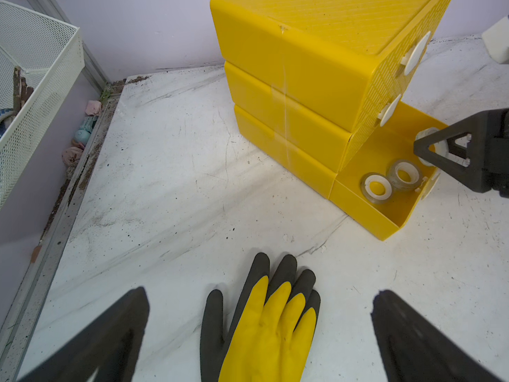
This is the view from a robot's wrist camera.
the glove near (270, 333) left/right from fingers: 9mm to the right
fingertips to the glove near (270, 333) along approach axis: 98mm
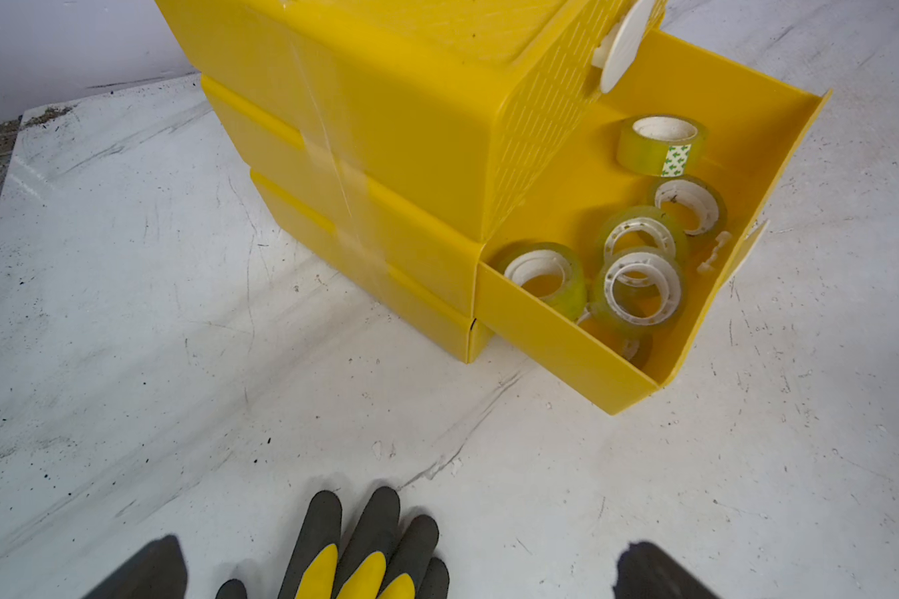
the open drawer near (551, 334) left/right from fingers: 69mm to the right
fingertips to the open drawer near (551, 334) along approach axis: 123mm
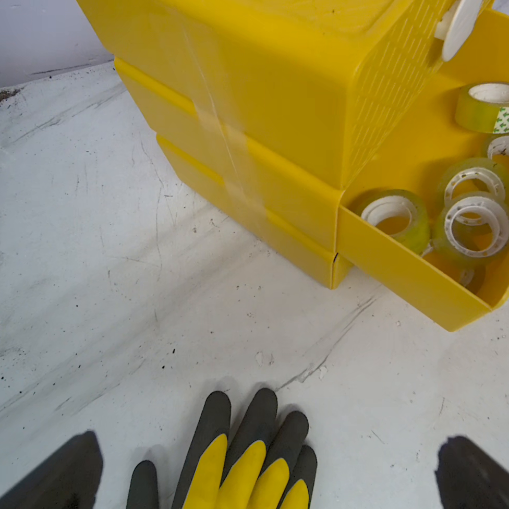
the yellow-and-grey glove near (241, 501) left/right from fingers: 22mm to the left
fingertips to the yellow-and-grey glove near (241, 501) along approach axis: 86mm
